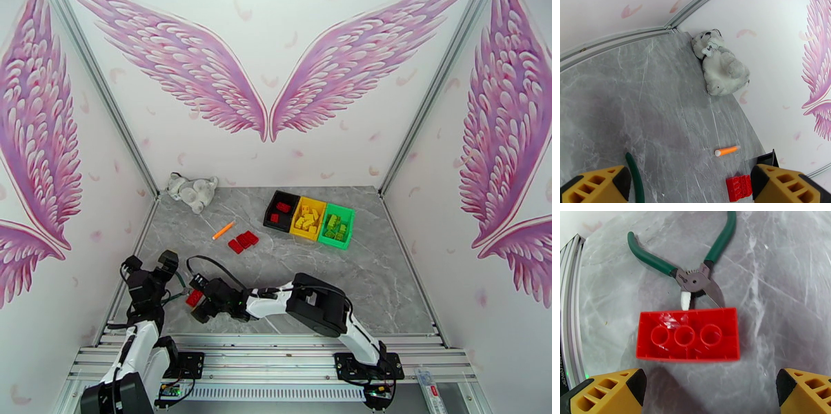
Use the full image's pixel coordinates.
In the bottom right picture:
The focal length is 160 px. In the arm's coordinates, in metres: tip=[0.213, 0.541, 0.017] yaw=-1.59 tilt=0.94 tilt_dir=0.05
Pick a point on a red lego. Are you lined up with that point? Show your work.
Red lego: at (687, 334)
Spot straight below the gripper: (713, 379)
Offset right in the picture ≈ -0.015 m
Offset up in the picture ≈ 0.028 m
Picture right, in the arm's axes = (cos(yaw), sin(yaw)) = (cos(-1.59), sin(-1.59)) = (-0.019, -1.000)
Picture up, in the arm's axes = (-sin(yaw), cos(yaw)) = (1.000, -0.019)
Move = offset right × picture right + offset up × picture up = -0.015 × (-0.019, -1.000) + 0.028 × (1.000, -0.019) = (0.028, 0.014) m
Goal = tip + move = (0.213, 0.541) + (0.028, 0.014) = (0.241, 0.555) m
Length of the move = √(0.028² + 0.014²) = 0.031 m
Lined up (within 0.02 m)? 0.031 ≥ 0.02, so no
